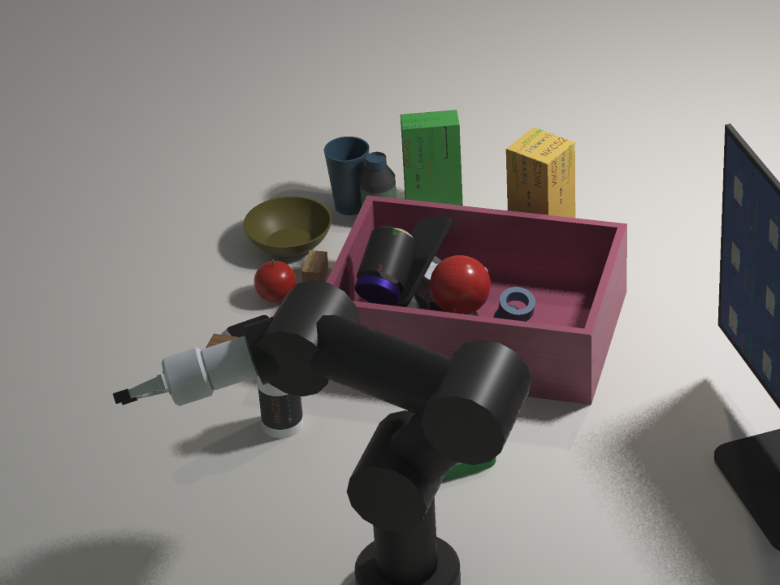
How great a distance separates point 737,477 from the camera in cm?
317.7

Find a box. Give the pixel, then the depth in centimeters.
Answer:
[432, 157], 362.5 centimeters

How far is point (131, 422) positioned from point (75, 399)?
0.321ft

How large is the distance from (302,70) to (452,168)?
515mm

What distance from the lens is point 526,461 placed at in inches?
127.49

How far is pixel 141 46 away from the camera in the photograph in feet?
13.60

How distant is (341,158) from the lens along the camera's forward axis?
3712mm

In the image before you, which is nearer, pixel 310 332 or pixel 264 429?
pixel 310 332

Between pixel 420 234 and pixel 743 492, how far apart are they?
0.62 meters

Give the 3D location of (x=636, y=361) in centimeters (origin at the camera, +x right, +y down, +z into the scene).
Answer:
(34.1, 9.6, 339.5)

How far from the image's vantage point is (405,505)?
9.529 feet

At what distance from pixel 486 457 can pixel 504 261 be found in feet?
2.49

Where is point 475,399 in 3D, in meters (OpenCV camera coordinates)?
(0.097, 0.121, 2.773)

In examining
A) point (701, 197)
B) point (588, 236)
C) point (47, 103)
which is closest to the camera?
point (588, 236)

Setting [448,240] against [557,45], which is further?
[557,45]

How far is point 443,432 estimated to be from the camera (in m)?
2.81

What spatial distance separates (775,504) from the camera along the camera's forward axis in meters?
3.13

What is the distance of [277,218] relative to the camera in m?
3.69
